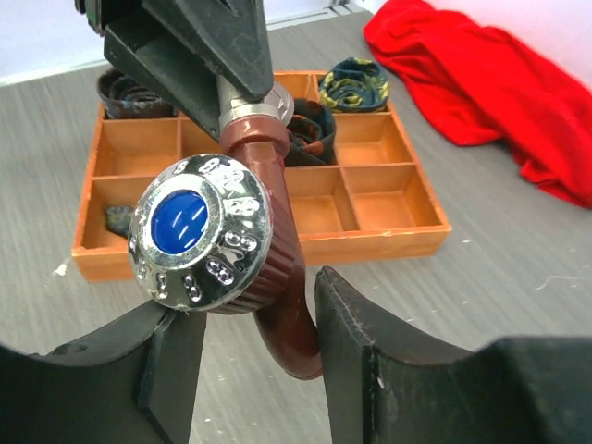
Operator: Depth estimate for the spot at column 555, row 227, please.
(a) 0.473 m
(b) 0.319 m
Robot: a
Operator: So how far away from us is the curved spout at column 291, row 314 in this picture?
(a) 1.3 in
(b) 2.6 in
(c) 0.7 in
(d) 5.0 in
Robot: d
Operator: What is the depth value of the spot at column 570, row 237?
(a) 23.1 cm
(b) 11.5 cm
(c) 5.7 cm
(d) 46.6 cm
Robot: d
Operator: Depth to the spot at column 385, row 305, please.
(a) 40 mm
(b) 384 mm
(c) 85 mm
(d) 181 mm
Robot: b
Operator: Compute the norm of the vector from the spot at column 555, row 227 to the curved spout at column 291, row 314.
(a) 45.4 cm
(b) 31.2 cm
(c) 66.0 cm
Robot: a
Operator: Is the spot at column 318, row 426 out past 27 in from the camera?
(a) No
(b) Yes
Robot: a
